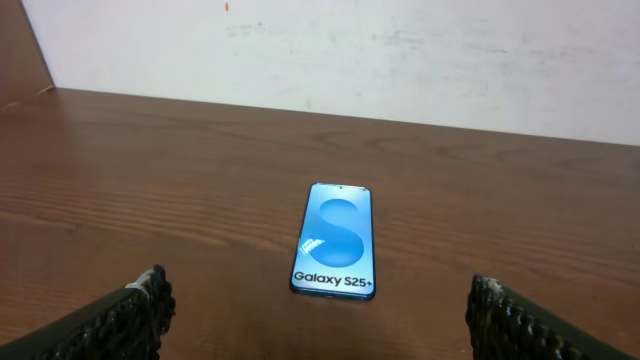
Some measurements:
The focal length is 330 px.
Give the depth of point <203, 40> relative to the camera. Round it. about 0.55 metres
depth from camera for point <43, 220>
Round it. about 0.33 metres
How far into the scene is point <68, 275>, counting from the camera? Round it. about 0.28 metres
